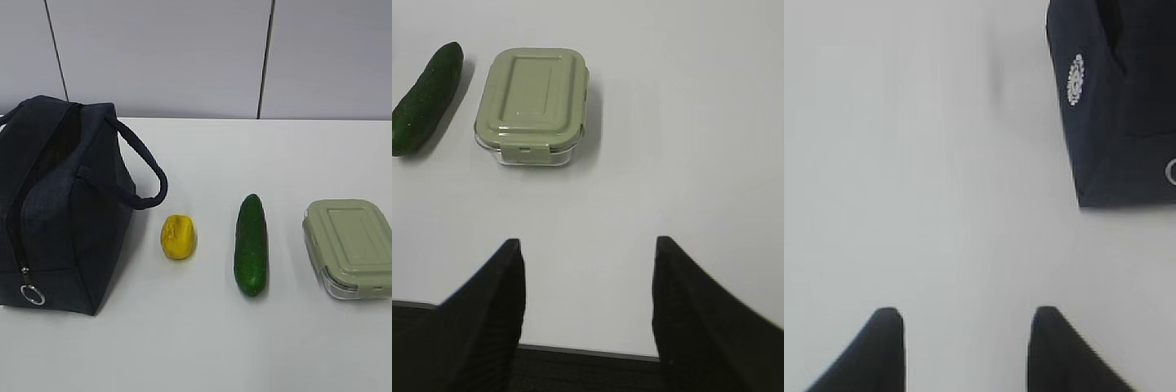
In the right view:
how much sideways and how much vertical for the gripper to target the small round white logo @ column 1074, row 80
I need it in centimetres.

Right: 6.8 cm; up: 1.5 cm.

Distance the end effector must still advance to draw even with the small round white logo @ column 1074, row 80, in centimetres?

26.5 cm.

